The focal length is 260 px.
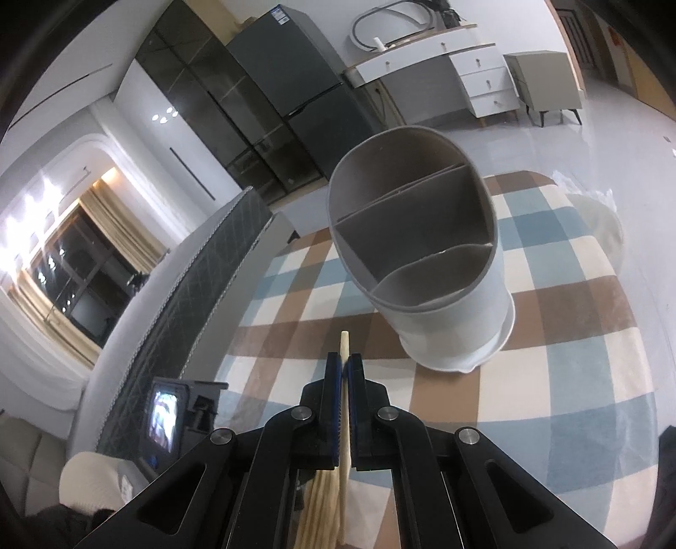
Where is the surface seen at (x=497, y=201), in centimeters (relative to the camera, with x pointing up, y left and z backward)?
(13.4, -22.3, -31.6)

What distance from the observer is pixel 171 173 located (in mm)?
2065

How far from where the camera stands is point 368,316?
0.313 meters

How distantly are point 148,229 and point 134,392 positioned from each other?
4.035 m

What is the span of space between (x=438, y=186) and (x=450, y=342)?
107 mm

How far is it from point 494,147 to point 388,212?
55.30 inches

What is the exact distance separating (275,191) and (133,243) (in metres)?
2.952

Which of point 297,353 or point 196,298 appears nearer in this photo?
point 297,353

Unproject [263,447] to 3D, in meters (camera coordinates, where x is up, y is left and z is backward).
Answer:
(-0.043, 0.023, -0.061)

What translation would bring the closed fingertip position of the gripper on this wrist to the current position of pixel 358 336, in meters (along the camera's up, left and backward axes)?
(-0.014, -0.015, -0.171)

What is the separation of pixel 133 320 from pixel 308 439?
1338 millimetres

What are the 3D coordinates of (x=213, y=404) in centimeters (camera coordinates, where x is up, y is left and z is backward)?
(-7.5, 8.9, -15.0)

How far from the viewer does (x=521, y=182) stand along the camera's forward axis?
1.017ft

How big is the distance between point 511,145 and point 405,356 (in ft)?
4.614

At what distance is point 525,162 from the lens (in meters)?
0.869

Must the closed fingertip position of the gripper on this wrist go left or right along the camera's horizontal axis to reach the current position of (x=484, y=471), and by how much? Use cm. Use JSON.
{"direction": "right", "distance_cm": 3.6}

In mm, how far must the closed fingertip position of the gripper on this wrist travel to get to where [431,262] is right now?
84

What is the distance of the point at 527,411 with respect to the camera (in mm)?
151

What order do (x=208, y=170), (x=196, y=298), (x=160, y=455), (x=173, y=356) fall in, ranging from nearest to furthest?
(x=160, y=455)
(x=173, y=356)
(x=196, y=298)
(x=208, y=170)

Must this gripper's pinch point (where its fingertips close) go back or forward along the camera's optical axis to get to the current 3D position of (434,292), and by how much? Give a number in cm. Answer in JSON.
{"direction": "forward", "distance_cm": 3.5}

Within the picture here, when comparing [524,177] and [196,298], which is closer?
[524,177]

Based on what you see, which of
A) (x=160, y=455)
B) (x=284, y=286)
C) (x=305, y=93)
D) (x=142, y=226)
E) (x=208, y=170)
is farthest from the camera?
(x=142, y=226)

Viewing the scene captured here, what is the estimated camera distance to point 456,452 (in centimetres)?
6.2

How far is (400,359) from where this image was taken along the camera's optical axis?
0.823ft

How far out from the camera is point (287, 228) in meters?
1.216

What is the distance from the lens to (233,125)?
1.613m

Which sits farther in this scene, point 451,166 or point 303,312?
point 303,312
